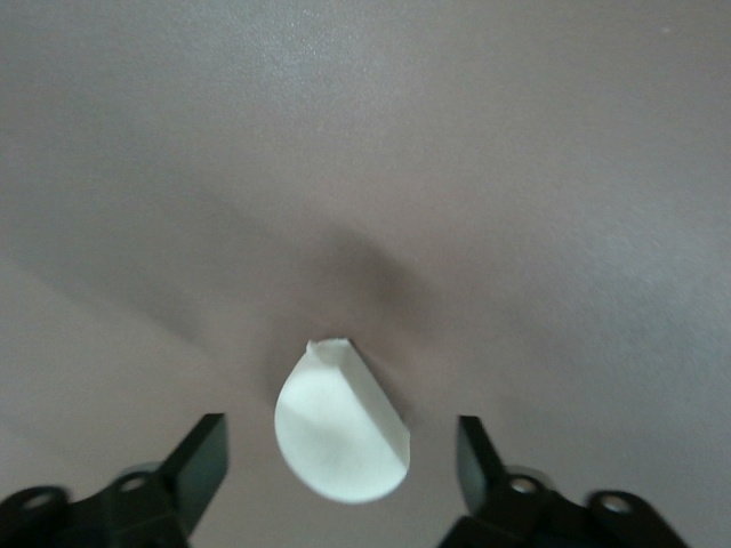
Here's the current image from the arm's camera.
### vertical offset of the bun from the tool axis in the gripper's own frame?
up 0.4 cm

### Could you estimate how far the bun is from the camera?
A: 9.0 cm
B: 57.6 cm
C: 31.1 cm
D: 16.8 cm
D

